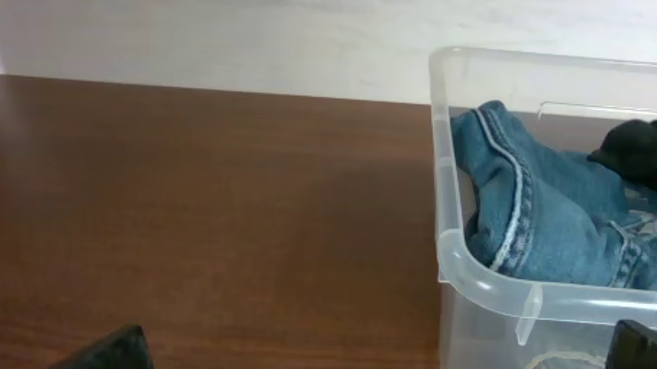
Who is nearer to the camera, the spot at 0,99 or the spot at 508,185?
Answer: The spot at 508,185.
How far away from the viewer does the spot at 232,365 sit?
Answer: 29.1 cm.
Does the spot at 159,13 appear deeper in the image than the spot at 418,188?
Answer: Yes.
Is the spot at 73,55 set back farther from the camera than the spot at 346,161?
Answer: Yes.
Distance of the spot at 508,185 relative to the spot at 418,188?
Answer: 23.7 cm.
